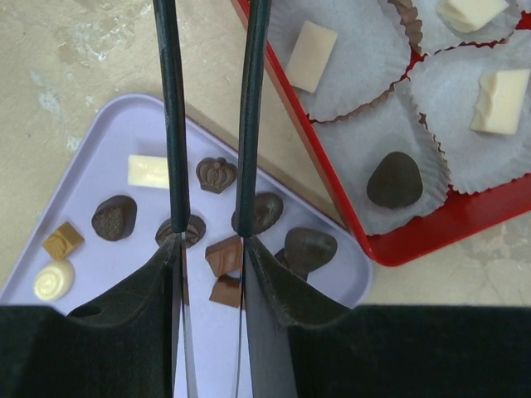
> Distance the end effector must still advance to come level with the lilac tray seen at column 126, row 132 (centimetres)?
roughly 11.5cm
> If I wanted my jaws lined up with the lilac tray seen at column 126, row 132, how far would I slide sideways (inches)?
left 2.4in
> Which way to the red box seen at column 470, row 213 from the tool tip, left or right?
right
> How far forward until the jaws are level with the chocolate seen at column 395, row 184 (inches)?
roughly 2.4in
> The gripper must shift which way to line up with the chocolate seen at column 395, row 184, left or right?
right
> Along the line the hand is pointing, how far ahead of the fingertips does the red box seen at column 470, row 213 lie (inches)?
roughly 1.5in
